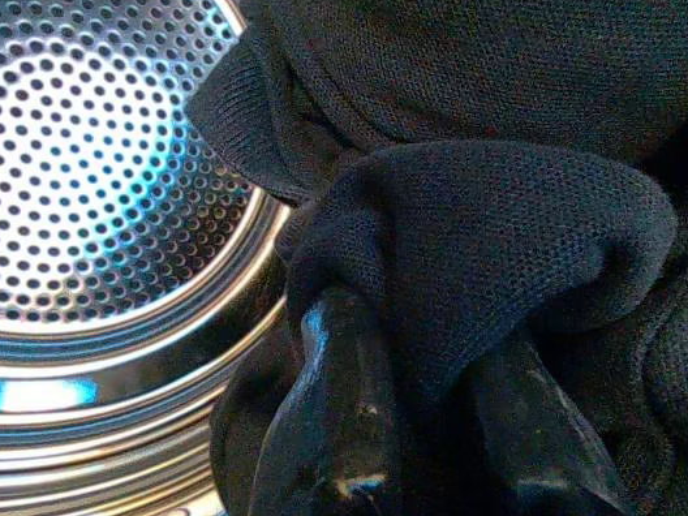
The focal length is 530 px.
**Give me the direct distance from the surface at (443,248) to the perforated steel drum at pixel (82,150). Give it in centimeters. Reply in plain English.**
Best guess: 42.2 cm.

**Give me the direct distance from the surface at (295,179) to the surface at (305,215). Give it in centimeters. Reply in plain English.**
Best guess: 2.4 cm.

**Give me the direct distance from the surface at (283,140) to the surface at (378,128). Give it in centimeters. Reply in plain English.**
Best guess: 2.3 cm.

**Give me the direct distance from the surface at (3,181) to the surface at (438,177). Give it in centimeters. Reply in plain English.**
Best guess: 42.7 cm.

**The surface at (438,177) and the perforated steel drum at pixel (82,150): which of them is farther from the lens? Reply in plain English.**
It's the perforated steel drum at pixel (82,150).

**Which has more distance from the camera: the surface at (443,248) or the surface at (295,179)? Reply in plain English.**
It would be the surface at (295,179).

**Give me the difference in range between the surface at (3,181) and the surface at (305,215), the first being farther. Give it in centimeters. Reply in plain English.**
About 30.6 cm further away.

